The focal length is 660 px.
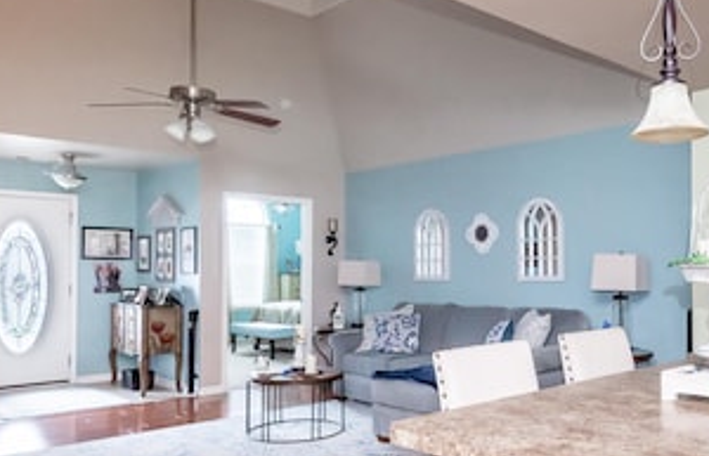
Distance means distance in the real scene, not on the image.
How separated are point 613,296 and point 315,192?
399 centimetres

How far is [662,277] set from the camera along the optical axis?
5005 millimetres

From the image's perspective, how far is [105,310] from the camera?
8.24 metres

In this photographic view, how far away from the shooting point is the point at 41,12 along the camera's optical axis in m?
6.06

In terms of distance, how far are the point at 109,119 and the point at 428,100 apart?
2.98m

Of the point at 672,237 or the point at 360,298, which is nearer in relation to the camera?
the point at 672,237

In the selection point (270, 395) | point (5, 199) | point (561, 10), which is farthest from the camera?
point (5, 199)

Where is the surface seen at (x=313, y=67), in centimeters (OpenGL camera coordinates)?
(-39, 177, -762)

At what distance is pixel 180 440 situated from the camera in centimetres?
517

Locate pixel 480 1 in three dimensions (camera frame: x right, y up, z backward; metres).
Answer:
(0.57, 1.00, -2.89)

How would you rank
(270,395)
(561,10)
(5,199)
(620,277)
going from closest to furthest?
(561,10) → (620,277) → (270,395) → (5,199)

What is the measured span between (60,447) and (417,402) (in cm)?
258

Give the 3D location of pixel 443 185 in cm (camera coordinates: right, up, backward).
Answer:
(102, 46, -719)

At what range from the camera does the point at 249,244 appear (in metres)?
11.1

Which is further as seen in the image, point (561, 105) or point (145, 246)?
point (145, 246)

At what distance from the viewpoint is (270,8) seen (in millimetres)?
7031

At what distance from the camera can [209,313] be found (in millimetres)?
7133

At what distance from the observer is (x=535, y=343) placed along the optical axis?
5.44 metres

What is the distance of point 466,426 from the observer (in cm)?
148

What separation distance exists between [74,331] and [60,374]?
49 cm

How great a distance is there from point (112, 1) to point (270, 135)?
2.04 m

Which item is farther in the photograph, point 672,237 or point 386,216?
point 386,216

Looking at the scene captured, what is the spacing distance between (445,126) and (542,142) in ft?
3.69
